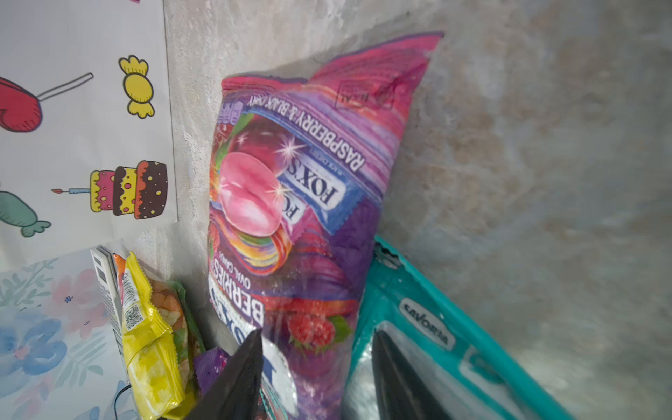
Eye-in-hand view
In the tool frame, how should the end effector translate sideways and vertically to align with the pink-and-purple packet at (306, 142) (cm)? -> 0.6 centimetres left, then 7.0 centimetres up
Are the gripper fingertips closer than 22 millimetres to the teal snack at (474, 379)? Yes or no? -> No
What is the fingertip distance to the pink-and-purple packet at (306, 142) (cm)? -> 7.5 centimetres
